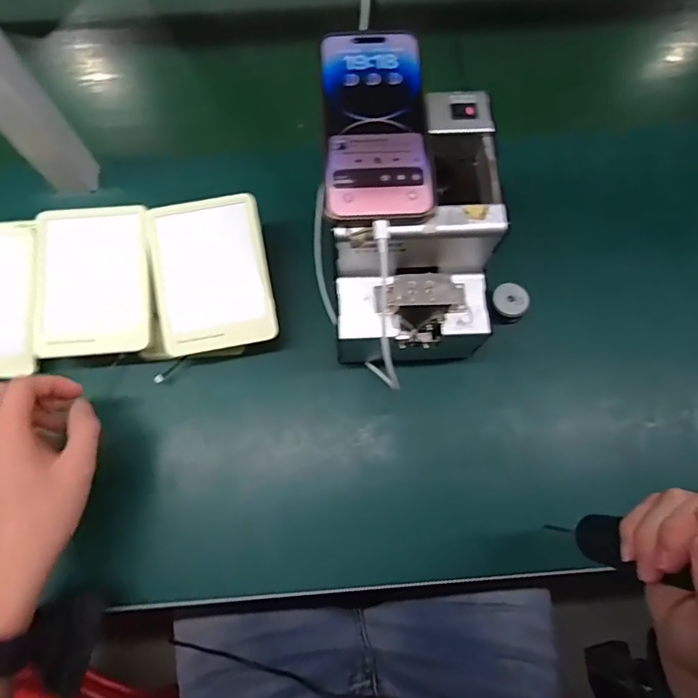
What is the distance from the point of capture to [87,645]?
0.362 meters

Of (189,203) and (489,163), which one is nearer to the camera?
(489,163)

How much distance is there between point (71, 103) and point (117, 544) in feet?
1.737

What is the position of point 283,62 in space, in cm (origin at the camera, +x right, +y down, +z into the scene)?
(-7.8, -34.3, 58.9)

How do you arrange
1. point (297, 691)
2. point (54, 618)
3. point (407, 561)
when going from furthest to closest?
point (297, 691), point (407, 561), point (54, 618)

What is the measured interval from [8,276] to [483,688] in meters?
0.608

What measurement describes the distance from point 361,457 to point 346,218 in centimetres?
21.9

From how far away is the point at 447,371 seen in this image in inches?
18.10

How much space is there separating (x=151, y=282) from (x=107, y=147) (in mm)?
298

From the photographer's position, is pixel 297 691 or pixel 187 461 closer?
pixel 187 461

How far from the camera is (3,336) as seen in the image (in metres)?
0.448

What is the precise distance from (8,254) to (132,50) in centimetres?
31.8

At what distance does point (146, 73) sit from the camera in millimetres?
601

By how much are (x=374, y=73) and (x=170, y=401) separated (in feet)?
1.066

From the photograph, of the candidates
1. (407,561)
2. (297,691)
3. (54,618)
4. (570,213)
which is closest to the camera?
(54,618)

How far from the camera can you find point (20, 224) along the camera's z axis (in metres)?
0.445

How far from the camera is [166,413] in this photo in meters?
0.447

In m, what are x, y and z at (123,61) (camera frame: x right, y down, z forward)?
(-0.274, -0.350, 0.597)

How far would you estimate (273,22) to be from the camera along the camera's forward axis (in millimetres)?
573

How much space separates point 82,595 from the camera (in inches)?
14.74

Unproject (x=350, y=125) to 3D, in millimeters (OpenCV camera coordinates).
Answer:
(1, -163, 359)

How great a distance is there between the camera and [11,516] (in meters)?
0.338

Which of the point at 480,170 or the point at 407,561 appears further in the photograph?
the point at 407,561
